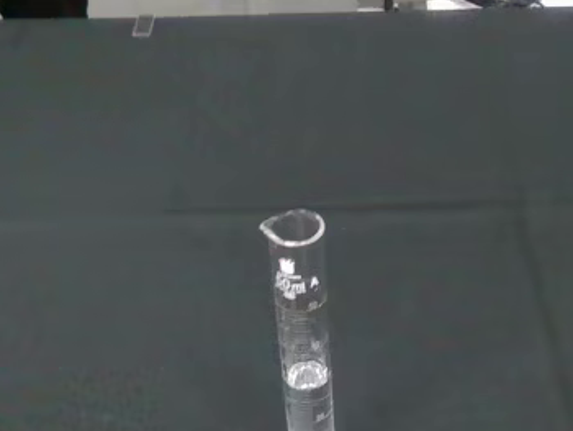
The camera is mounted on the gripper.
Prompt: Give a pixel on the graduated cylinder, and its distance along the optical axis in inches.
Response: x=303, y=369, 20.4 inches

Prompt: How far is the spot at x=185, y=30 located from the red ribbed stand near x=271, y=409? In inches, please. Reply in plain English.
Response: I don't see any red ribbed stand in this image.

